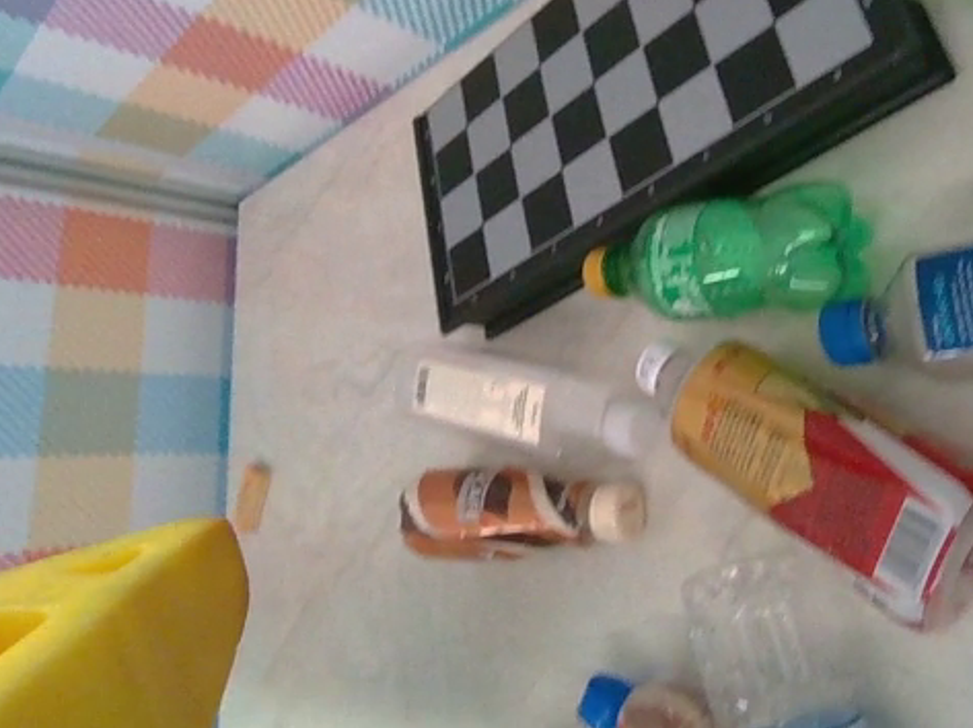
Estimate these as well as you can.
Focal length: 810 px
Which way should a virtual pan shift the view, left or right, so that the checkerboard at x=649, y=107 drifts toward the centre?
right
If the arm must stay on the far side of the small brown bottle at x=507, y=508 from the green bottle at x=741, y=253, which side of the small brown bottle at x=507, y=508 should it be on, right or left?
left
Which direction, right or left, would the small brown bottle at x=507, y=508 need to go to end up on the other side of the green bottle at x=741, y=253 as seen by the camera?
right
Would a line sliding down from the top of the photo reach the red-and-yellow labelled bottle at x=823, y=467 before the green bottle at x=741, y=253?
no
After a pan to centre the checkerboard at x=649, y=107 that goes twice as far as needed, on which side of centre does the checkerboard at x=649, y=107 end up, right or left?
left
